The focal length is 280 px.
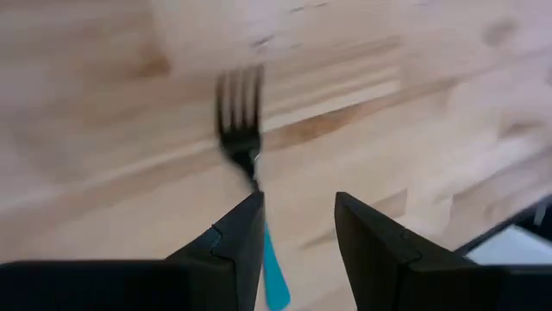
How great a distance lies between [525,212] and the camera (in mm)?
396

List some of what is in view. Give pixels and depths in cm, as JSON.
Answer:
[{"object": "fork", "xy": [241, 121], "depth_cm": 16.7}]

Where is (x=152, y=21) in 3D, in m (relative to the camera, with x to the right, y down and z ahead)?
(-0.059, -0.064, 0.129)

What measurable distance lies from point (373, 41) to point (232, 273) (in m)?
0.18

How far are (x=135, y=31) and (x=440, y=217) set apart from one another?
1.067 ft

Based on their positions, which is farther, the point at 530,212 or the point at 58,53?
the point at 530,212

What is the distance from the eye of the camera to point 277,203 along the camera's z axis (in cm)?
20.2

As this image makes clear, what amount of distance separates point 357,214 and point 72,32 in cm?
13.7

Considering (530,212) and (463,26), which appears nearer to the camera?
(463,26)

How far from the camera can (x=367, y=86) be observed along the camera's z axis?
196 millimetres

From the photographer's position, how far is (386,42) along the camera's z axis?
0.19 meters

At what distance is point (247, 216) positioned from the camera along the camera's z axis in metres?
0.08

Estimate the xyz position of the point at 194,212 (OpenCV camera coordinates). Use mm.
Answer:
(-53, 35, 177)

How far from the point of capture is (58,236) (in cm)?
14.8

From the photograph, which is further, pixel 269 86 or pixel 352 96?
pixel 352 96

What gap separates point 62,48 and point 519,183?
1.555 ft

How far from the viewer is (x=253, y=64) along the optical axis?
15.7 centimetres

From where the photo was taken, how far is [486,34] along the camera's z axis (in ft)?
0.74
